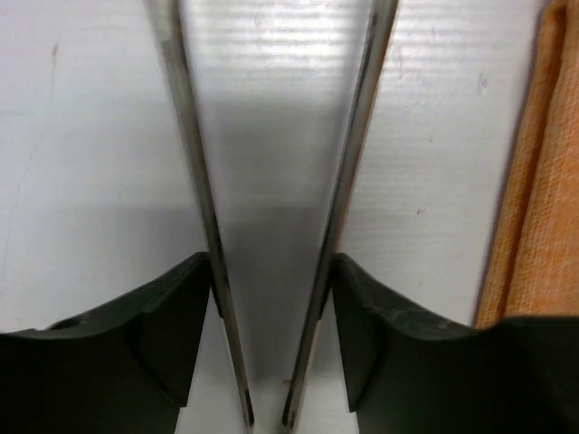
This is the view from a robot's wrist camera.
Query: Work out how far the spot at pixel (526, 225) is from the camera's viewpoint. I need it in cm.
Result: 13.3
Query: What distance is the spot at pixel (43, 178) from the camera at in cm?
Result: 13.8
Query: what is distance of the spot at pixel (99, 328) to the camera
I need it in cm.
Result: 7.0
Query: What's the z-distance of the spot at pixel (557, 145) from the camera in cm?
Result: 12.2
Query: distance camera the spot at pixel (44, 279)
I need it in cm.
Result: 15.2
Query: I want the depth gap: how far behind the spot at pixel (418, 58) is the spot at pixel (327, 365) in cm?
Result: 4.1
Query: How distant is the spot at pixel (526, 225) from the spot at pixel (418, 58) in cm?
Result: 7.4
